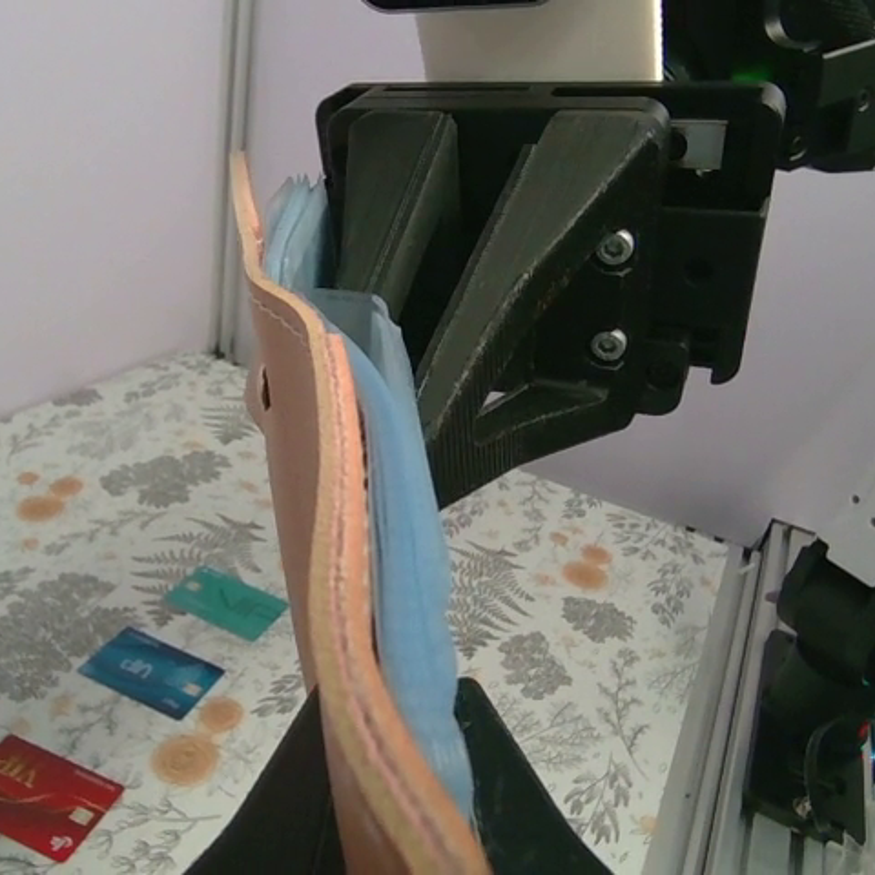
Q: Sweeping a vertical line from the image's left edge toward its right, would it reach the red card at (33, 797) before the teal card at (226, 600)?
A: Yes
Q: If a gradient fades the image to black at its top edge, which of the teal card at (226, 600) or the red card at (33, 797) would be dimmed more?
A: The teal card
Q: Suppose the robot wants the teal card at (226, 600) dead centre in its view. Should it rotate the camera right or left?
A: Left
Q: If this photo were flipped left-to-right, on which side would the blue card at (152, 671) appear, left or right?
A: Right
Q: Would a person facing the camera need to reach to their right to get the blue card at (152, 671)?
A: Yes
